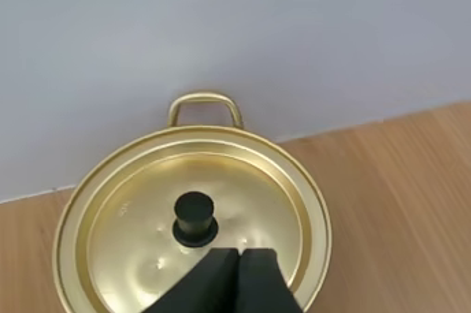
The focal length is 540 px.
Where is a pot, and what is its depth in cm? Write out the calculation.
Position in the image: (193, 237)
Edges: (58, 228), (319, 190)
Size in the image = √((319 − 58)² + (228 − 190)²) = 264 px
Physical size ≈ 16.8 cm
Distance from the camera = focal length × physical size / size in the image = 540 × 16.8 / 264 = 34.4 cm
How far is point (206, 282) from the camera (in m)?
0.104
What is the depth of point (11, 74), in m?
0.330
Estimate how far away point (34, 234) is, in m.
0.406
